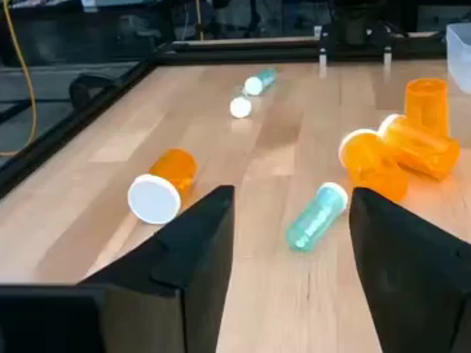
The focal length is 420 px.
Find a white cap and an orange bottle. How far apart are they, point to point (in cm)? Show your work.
White cap: pixel (153, 195), depth ≈ 35.4 cm
Orange bottle: pixel (423, 150), depth ≈ 38.7 cm
Offset in the image plane ≈ 24.5 cm
Depth offset = 38.7 - 35.4 = 3.3 cm
Straight-line distance = sqrt(offset in the image plane^2 + depth offset^2) = sqrt(24.5^2 + 3.3^2) = 24.7 cm
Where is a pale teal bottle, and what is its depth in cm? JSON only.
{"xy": [328, 203], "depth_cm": 33.6}
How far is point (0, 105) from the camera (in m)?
2.904
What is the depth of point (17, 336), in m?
0.035
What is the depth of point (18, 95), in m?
3.067
